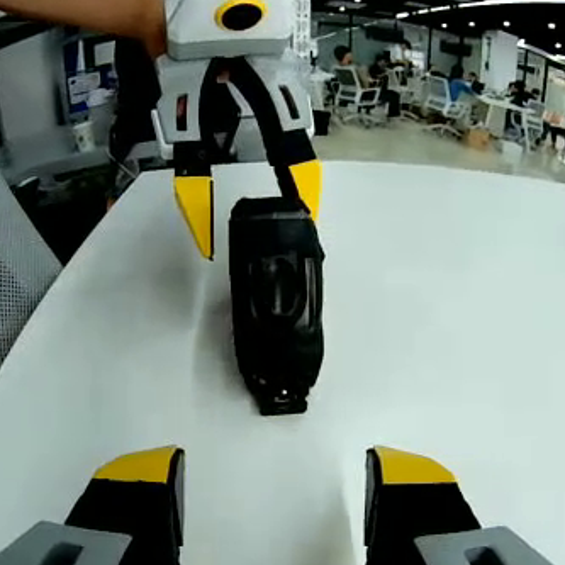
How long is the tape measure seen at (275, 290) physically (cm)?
The overall length of the tape measure seen at (275, 290) works out to 11.4 centimeters.
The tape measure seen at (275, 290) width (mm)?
The width across the tape measure seen at (275, 290) works out to 45 millimeters.
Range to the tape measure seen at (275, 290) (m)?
The distance from the camera to the tape measure seen at (275, 290) is 0.170 meters.
